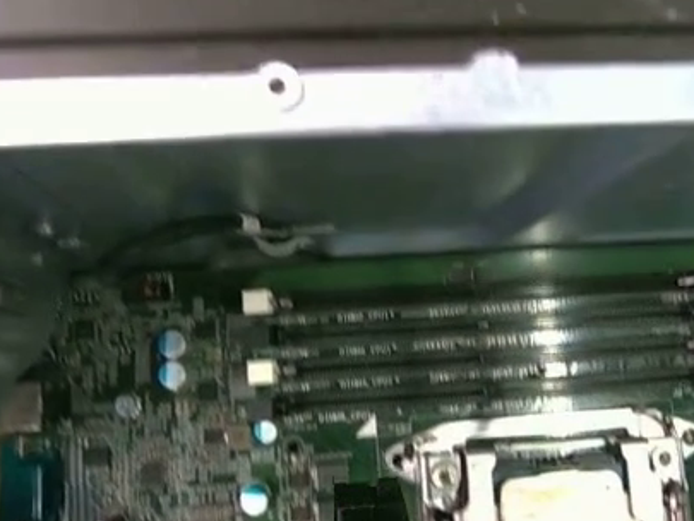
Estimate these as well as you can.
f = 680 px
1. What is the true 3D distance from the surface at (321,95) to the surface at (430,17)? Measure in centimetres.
approx. 1.4 centimetres
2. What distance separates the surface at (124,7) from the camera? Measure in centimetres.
approx. 6.9 centimetres
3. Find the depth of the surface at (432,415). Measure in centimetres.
approx. 21.3 centimetres
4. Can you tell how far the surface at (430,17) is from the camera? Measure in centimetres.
approx. 7.1 centimetres
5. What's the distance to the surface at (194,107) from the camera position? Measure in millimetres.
approx. 68 millimetres
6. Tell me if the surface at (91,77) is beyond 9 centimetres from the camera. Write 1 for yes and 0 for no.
0
